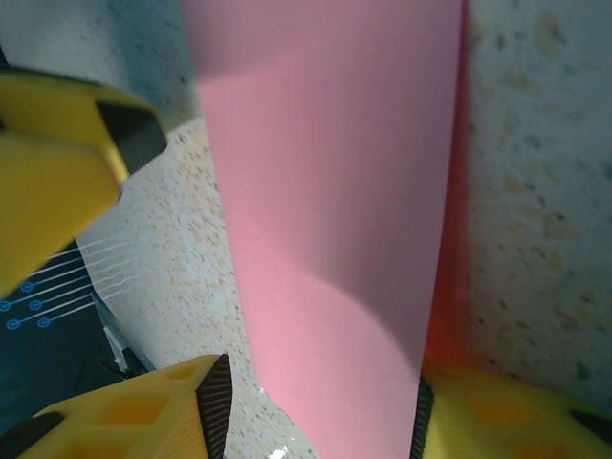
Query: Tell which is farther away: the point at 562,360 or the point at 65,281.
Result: the point at 65,281
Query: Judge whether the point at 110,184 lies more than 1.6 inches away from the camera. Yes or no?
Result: yes
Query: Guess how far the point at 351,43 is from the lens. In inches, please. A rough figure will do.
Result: 3 inches
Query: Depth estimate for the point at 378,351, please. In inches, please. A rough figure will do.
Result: 4 inches
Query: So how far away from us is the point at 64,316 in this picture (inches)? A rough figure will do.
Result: 27 inches
